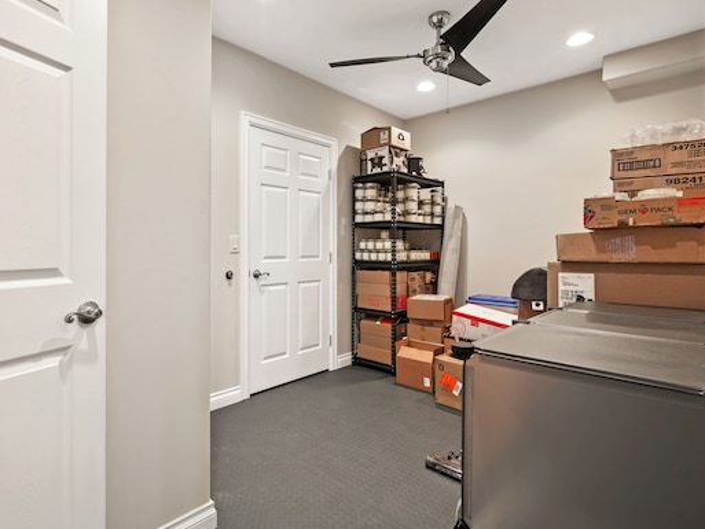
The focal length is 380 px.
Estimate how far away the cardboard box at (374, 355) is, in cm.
372.9
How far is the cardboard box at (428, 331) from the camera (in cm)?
339.0
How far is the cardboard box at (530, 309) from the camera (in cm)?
283.8
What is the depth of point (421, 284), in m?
3.952
